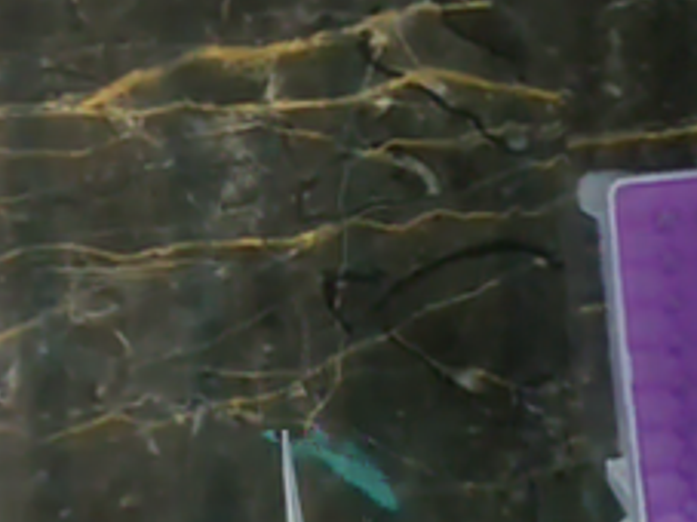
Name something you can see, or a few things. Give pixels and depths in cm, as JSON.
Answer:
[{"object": "dark marbled mat", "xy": [102, 222], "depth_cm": 34.1}]

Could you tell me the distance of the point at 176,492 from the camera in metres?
0.349

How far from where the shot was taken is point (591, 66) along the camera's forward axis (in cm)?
33.7

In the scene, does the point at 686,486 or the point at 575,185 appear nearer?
the point at 686,486

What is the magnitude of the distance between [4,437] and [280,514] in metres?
0.072

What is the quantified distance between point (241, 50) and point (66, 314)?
0.079 meters

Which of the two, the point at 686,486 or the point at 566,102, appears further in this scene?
the point at 566,102

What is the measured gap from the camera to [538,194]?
0.341 metres

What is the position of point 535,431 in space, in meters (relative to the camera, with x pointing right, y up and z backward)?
(0.047, -0.042, -0.347)

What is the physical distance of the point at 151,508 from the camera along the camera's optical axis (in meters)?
0.350

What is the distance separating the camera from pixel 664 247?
0.297 metres

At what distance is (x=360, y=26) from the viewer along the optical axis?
0.336m

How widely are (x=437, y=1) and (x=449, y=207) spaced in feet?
0.165

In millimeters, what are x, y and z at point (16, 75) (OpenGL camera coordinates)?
(-81, 45, -337)

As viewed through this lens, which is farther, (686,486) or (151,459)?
(151,459)

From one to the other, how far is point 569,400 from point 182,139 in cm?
11.5

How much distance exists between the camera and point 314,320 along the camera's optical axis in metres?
0.344

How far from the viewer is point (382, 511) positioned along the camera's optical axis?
0.350m
